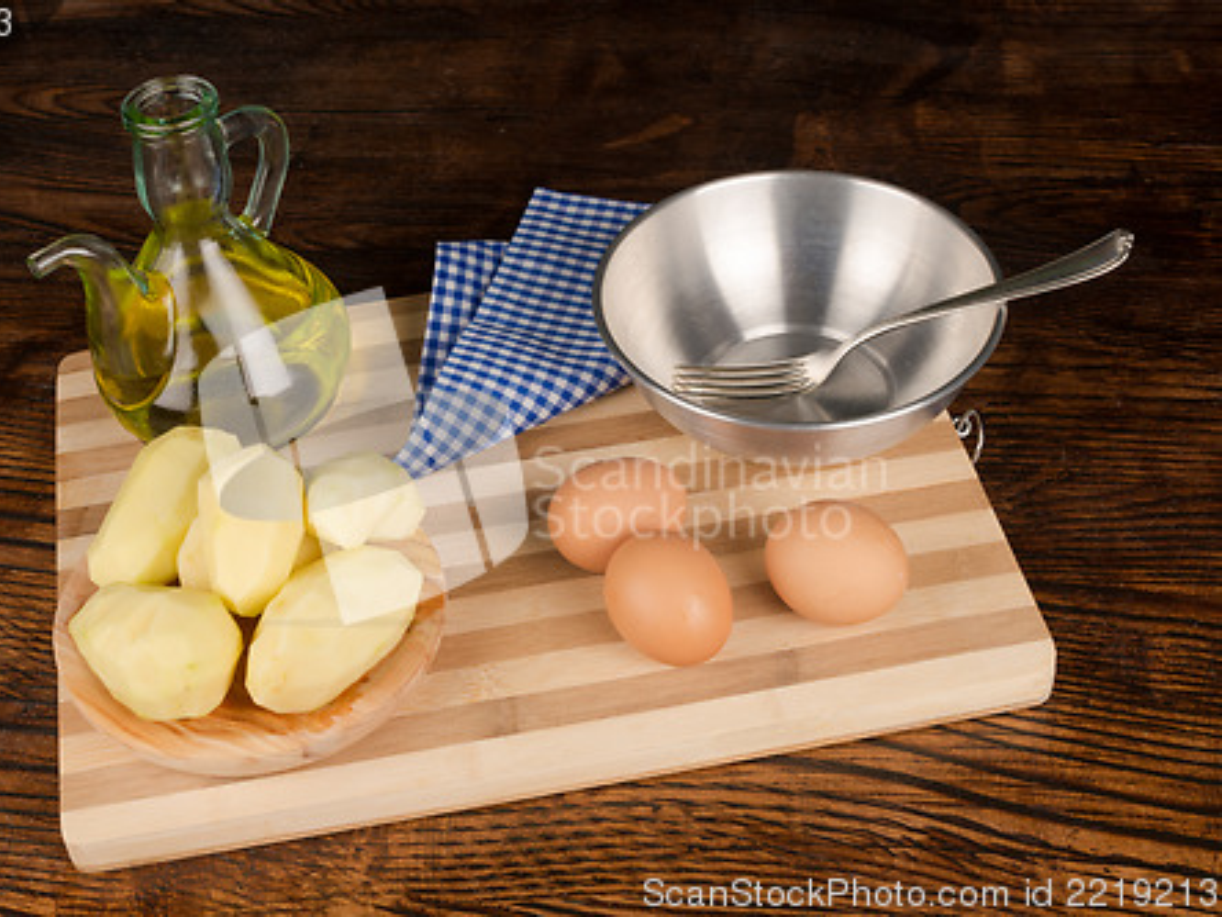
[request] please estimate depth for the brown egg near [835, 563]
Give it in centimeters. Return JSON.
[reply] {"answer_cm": 80.4}
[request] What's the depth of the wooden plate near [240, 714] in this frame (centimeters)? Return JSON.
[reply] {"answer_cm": 78.8}
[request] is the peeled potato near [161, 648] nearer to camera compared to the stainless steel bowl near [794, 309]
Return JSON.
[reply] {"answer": true}
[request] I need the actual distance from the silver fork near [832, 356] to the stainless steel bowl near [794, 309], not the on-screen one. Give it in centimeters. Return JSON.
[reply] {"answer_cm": 5.7}
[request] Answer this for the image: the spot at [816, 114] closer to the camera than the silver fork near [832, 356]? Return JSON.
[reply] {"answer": false}
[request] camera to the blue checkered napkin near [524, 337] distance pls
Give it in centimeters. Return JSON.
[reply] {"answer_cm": 95.5}
